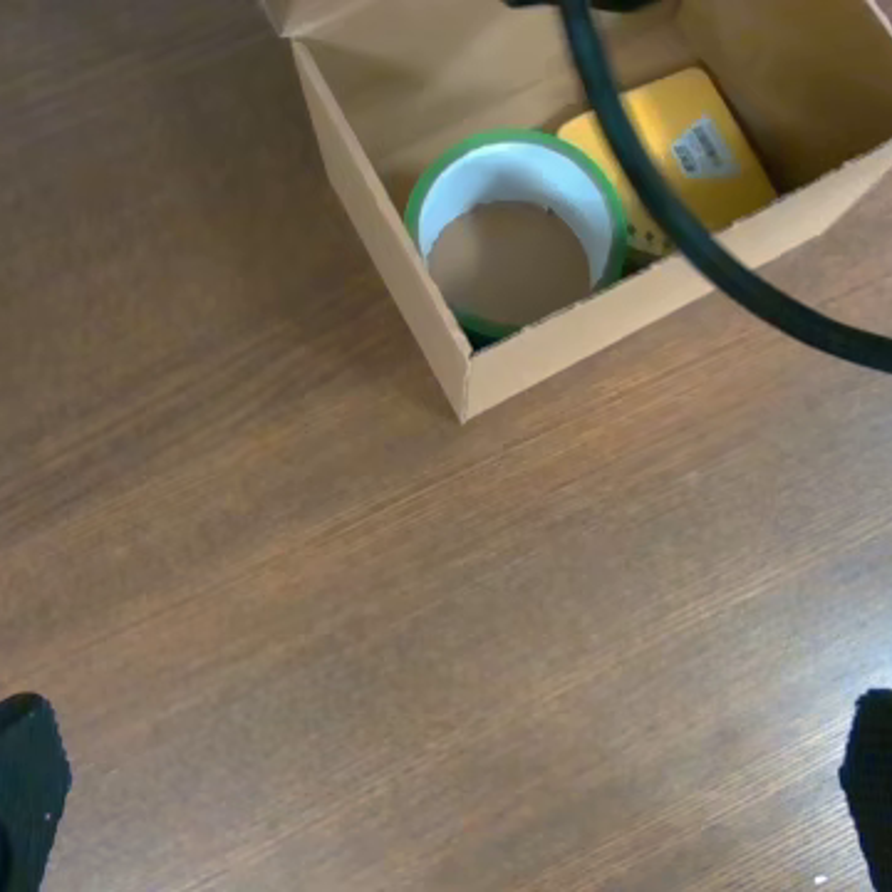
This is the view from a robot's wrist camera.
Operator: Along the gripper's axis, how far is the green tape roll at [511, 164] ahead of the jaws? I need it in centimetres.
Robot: About 29.5 centimetres along the axis.
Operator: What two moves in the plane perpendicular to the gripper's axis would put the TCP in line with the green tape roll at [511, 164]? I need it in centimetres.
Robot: To line the gripper up with the green tape roll at [511, 164] in its own frame, it should move 2.0 centimetres right and 2.9 centimetres up.
